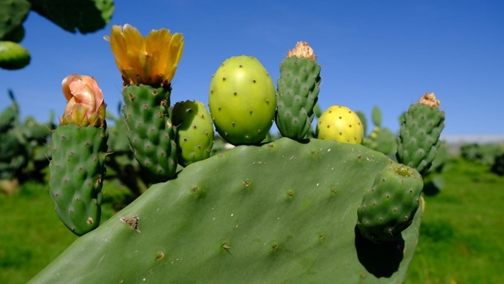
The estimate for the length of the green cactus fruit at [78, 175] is 2.8 in.
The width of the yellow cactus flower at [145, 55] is 2.0 in.
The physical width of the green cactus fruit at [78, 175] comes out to 1.4 in.
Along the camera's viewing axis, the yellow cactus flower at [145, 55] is 18.9 in out.
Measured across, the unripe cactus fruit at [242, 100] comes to 2.0 in.
